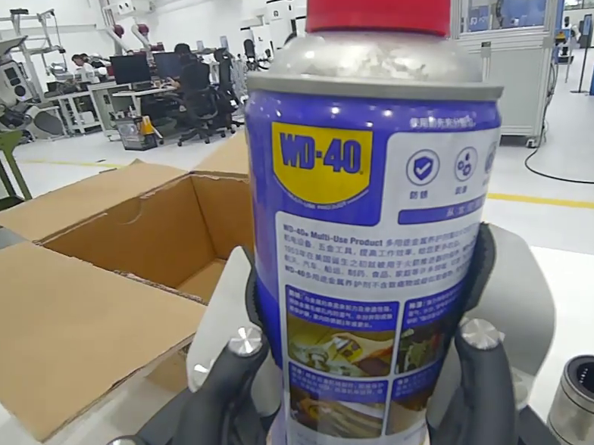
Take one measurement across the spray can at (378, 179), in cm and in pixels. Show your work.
Physical size ≈ 5.5 cm
Opposite edges: (250, 173), (487, 185)
Apparent size = √((487 - 250)² + (185 - 173)²) = 237 px
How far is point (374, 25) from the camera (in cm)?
7.1
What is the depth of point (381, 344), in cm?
8.8
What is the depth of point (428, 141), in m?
0.069
